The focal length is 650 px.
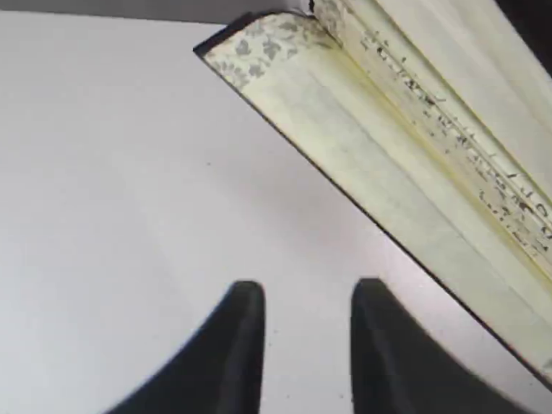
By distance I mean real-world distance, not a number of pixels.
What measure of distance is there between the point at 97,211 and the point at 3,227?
43 mm

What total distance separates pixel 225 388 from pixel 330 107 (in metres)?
0.17

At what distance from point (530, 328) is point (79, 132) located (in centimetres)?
26.6

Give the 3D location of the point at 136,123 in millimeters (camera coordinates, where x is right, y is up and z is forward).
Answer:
(-84, 51, 393)

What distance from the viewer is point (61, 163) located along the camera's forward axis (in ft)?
1.13

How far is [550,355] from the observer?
0.642 ft

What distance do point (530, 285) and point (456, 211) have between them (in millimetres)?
33

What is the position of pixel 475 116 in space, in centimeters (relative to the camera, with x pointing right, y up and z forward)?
(6.8, 3.1, 21.9)

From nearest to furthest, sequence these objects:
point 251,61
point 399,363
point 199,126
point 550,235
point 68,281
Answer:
point 399,363
point 550,235
point 251,61
point 68,281
point 199,126

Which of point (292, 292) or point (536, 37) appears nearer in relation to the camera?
point (536, 37)

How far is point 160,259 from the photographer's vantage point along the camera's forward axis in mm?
312

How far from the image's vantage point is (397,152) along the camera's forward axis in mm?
227

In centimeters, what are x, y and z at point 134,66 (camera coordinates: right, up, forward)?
(-9.6, 9.6, 44.5)

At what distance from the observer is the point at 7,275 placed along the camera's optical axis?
0.28 metres

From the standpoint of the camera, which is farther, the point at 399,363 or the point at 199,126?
the point at 199,126

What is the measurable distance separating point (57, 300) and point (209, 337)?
200 millimetres

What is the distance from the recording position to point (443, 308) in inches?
13.84

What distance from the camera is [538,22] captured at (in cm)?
24.0

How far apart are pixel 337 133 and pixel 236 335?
144 mm

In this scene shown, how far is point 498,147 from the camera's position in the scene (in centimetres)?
21.4

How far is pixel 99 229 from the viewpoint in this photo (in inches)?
12.44

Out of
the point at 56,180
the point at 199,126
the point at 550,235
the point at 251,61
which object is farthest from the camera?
the point at 199,126

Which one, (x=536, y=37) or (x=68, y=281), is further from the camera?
(x=68, y=281)
